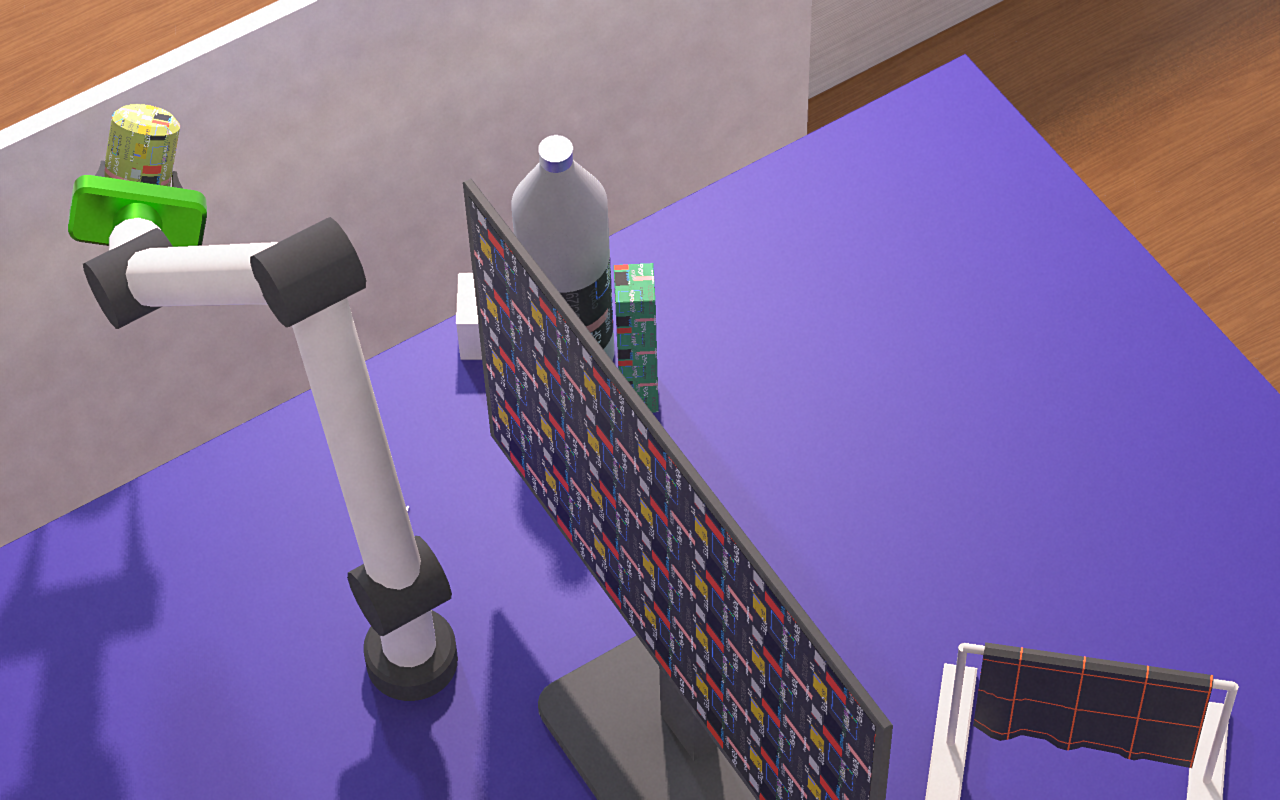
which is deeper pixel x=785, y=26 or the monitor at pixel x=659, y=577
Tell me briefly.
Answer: The more distant is pixel x=785, y=26.
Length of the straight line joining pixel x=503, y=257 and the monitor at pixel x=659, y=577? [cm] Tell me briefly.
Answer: They're about 29 cm apart.
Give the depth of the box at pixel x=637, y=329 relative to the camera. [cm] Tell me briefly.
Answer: It's roughly 279 cm from the lens.
